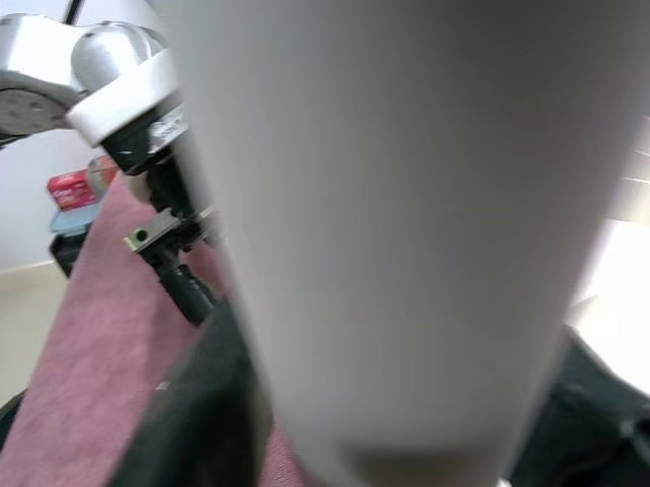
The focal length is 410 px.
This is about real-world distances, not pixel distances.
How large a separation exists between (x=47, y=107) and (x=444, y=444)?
0.887 ft

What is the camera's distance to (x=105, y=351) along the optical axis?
0.879ft

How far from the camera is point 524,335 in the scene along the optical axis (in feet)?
0.185

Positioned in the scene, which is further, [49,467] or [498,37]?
[49,467]

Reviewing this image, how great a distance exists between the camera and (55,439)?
0.739 ft

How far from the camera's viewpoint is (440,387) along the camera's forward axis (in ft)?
0.202

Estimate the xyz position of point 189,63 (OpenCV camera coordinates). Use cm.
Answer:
(-1.7, -2.2, 5.0)

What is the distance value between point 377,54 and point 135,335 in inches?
11.19

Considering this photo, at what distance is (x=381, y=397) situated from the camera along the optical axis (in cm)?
6.4

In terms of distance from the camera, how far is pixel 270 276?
6.1cm

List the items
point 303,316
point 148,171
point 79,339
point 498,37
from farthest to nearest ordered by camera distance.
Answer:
point 79,339 → point 148,171 → point 303,316 → point 498,37

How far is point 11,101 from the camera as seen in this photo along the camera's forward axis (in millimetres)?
229

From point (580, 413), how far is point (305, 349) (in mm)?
43

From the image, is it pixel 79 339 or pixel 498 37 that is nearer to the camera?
pixel 498 37

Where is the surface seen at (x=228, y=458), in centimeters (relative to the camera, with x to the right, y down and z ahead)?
(-1.5, 3.4, 6.3)

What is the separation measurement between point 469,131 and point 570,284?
0.028 metres

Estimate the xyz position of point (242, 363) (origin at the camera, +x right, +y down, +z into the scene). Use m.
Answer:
(-0.014, 0.021, 0.068)

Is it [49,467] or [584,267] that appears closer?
[584,267]

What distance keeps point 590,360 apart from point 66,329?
12.41 inches

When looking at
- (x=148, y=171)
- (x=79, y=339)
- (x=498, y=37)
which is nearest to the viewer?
(x=498, y=37)

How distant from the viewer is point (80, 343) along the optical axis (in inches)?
10.75

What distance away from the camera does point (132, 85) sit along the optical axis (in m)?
0.158
